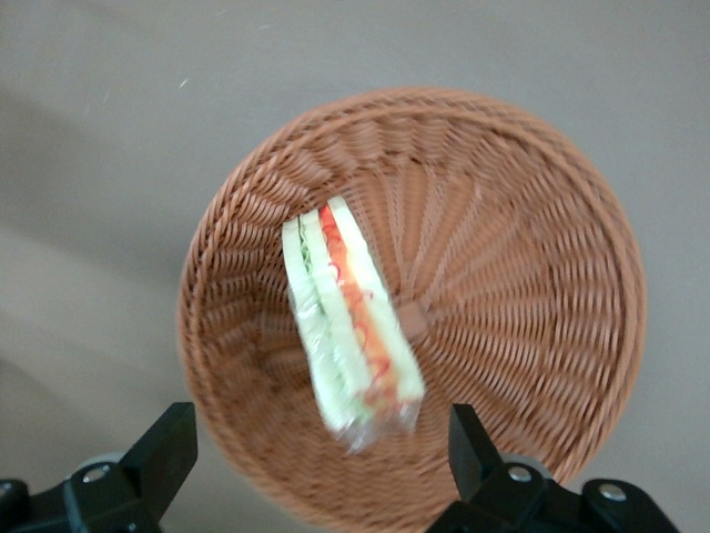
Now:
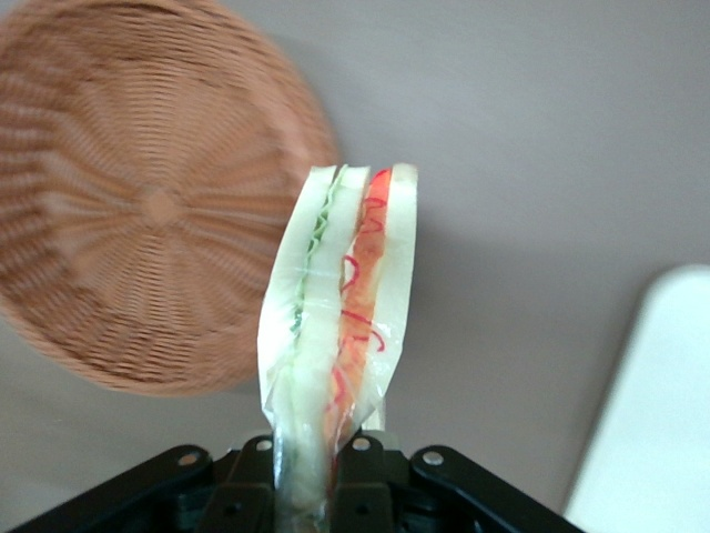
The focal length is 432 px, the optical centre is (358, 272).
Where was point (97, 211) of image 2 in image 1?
hidden
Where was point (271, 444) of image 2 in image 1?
on the gripper
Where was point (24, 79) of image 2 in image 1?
[317, 163]
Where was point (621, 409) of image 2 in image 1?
out of view
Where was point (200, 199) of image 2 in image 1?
[449, 320]
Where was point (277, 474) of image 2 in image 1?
on the gripper
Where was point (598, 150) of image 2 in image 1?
out of view
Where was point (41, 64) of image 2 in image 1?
[340, 153]
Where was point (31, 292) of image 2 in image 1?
[231, 387]
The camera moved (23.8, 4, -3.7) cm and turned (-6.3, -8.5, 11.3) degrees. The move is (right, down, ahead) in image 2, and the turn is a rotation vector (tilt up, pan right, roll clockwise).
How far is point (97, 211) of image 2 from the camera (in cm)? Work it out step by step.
Same point in image 1: hidden, so can't triangulate
Estimated depth ≈ 34.9 cm
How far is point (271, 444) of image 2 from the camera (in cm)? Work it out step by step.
Same point in image 1: it moves with the camera, so can't triangulate
Estimated depth ≈ 11.6 cm
